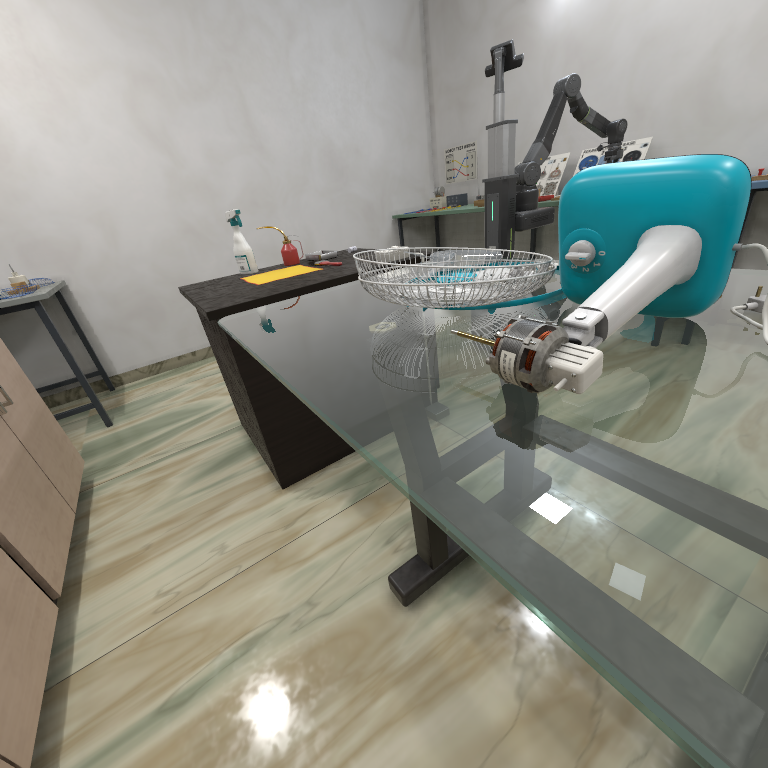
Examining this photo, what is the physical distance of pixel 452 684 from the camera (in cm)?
79.8

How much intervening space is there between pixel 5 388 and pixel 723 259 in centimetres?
194.9

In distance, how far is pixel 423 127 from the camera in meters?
3.453

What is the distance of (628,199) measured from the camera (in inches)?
20.03

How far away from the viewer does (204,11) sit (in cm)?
232.5

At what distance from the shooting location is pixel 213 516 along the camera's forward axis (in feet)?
4.464

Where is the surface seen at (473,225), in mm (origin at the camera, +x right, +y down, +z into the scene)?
(887, -1572, 3504)

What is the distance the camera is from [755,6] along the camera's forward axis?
1.693 m

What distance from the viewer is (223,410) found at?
2.120 meters

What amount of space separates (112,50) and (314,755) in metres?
3.480

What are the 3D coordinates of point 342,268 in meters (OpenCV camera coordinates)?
(-0.166, -0.463, 1.416)

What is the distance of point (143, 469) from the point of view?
5.573 ft

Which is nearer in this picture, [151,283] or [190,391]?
[190,391]

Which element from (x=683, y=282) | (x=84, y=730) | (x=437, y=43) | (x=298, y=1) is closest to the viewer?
(x=683, y=282)

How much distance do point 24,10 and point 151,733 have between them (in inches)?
132.27

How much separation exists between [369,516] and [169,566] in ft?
2.252

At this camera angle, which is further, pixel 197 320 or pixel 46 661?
pixel 197 320

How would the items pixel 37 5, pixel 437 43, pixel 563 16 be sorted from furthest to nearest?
pixel 437 43
pixel 563 16
pixel 37 5

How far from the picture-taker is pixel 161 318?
272.8 cm

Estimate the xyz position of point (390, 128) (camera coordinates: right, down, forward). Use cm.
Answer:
(6.0, -236.5, 327.1)

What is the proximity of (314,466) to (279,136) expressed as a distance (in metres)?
2.696

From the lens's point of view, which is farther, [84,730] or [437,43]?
[437,43]

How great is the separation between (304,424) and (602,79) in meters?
2.856
